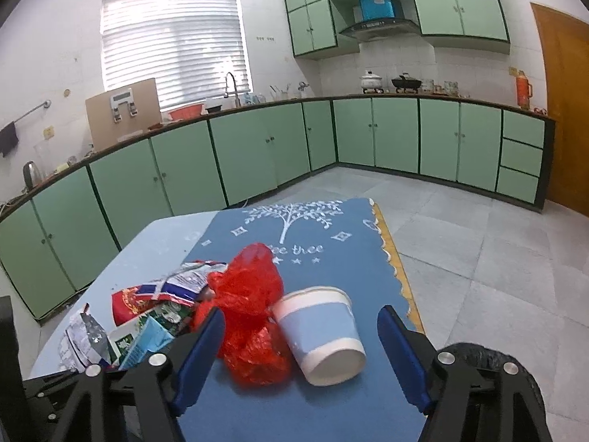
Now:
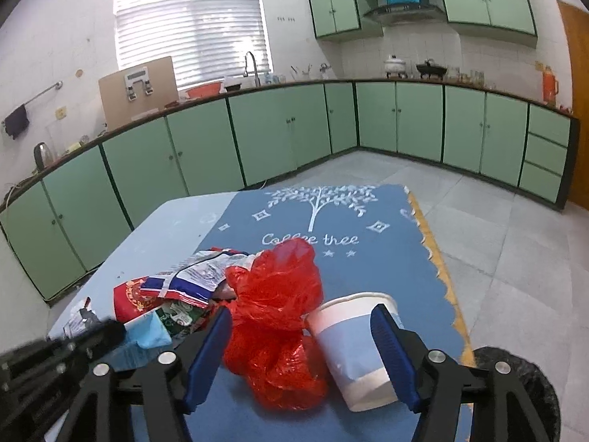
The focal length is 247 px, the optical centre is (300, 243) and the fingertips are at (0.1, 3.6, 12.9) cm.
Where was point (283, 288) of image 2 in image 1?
[249, 281]
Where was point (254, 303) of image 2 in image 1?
[227, 293]
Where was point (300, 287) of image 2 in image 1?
[263, 281]
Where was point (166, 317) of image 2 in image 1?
[158, 316]
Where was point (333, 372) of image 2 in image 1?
[292, 349]
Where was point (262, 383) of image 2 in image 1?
[235, 360]
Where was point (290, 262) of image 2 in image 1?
[254, 260]
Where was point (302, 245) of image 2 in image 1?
[263, 247]
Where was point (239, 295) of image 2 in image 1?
[216, 290]
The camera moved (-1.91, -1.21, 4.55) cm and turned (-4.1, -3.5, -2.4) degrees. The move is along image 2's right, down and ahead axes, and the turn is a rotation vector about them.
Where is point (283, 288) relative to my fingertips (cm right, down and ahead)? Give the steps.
Same point in image 1: (249, 281)
Lens distortion: small
Corrected for the turn = (249, 281) rotated by (4.1, 3.5, 2.4) degrees = (264, 261)
Shift in y = 261 - 288 = -27 px
Pixels from centre = 261 - 243 = 18 px
Depth = (focal length * move down - pixels from centre * move ahead) / shift = (247 * (-1.21) - 18 * 4.55) / (-27) = (-298.87 - 81.9) / (-27) = -380.77 / (-27) = 14.1 cm
Right of the camera = (x - centre x) * depth / focal length = (283 - 300) * 14.1 / 247 = -1.0 cm
Down from the camera = (y - centre y) * depth / focal length = (288 - 243) * 14.1 / 247 = 2.6 cm
Offset = (right, down, depth) - fingertips = (-1.0, 2.6, 14.1) - (0.1, 3.6, 12.9) = (-1.1, -1.0, 1.2) cm
Between the fingers? maybe
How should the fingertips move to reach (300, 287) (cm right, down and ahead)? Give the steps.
Same point in image 1: (263, 281)
Lens distortion: small
Corrected for the turn = (263, 281) rotated by (4.1, 3.5, 2.4) degrees = (277, 262)
Shift in y = 262 - 287 = -25 px
Pixels from centre = 262 - 243 = 19 px
Depth = (focal length * move down - pixels from centre * move ahead) / shift = (247 * (-1.21) - 19 * 4.55) / (-25) = (-298.87 - 86.45) / (-25) = -385.32 / (-25) = 15.4 cm
Right of the camera = (x - centre x) * depth / focal length = (300 - 300) * 15.4 / 247 = 0.0 cm
Down from the camera = (y - centre y) * depth / focal length = (287 - 243) * 15.4 / 247 = 2.7 cm
Offset = (right, down, depth) - fingertips = (0.0, 2.7, 15.4) - (0.1, 3.6, 12.9) = (-0.1, -0.9, 2.5) cm
Between the fingers? no
